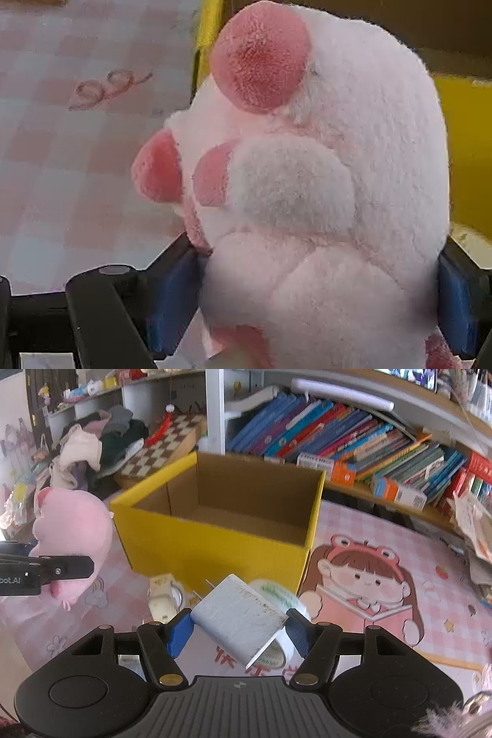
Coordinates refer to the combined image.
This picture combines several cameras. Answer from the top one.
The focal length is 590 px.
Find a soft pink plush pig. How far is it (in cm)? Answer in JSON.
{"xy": [316, 188], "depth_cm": 11.0}
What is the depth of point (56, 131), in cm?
32.6
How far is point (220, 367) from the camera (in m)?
0.113
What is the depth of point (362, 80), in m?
0.116
